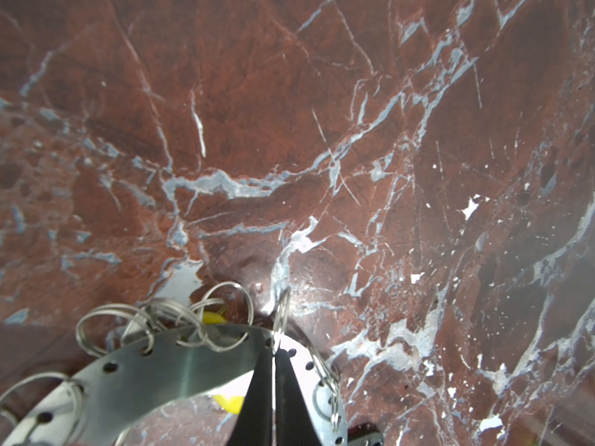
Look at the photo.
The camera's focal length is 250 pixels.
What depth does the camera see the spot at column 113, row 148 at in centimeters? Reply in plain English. The depth of the spot at column 113, row 148 is 7.4cm.
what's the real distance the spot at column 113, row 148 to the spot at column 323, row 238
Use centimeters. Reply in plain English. The distance separating the spot at column 113, row 148 and the spot at column 323, row 238 is roughly 8.5cm.
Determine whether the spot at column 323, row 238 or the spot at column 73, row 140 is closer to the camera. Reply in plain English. Of the spot at column 323, row 238 and the spot at column 73, row 140, the lower depth value goes to the spot at column 73, row 140.
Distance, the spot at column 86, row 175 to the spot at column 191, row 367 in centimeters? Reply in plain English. The segment joining the spot at column 86, row 175 and the spot at column 191, row 367 has a length of 7.1cm.
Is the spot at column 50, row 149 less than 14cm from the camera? yes
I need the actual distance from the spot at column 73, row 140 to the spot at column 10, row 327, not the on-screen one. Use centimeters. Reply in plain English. Measured in 3D, the distance from the spot at column 73, row 140 to the spot at column 10, row 327 is 5.7cm.
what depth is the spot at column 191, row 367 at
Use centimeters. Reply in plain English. Measured from the camera, the spot at column 191, row 367 is 9.0cm away.
